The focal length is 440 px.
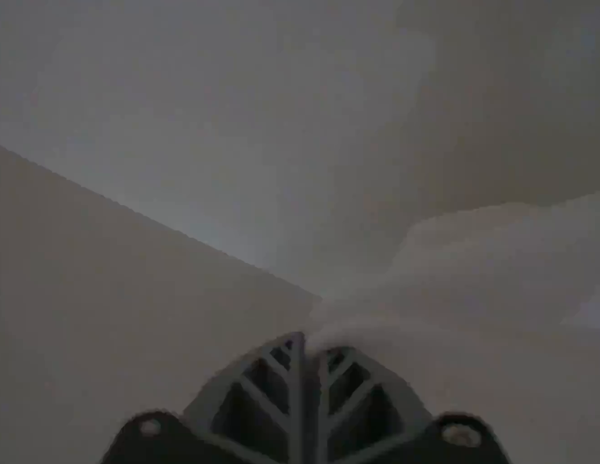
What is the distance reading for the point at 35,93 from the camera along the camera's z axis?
44.6cm

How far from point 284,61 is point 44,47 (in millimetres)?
233

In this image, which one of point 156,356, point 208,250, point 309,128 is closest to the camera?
point 309,128

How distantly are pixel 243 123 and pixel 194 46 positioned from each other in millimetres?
96

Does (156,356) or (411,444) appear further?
(156,356)

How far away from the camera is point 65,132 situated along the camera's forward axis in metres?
0.493

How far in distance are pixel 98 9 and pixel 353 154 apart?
0.288m

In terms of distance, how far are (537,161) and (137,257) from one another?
511 millimetres

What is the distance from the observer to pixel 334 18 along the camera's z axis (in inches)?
14.01

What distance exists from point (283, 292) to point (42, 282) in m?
0.362

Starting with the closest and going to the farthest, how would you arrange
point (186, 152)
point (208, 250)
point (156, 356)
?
point (186, 152)
point (156, 356)
point (208, 250)

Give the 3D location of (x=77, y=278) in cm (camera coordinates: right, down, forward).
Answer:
(-27.1, 5.7, 52.5)

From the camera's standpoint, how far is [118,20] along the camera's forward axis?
1.215 ft

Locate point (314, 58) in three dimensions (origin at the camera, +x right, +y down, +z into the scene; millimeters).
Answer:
(13, -158, 389)

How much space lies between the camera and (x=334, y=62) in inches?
15.37

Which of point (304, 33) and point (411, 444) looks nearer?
point (411, 444)

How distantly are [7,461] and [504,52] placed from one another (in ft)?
2.014

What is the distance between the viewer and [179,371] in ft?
1.844

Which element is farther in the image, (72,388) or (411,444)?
(72,388)

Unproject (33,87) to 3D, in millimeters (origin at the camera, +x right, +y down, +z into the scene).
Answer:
(-283, -151, 439)

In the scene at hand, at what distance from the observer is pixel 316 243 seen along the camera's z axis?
645 mm

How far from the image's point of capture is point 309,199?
56.2 cm

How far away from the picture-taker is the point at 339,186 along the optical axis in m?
0.533
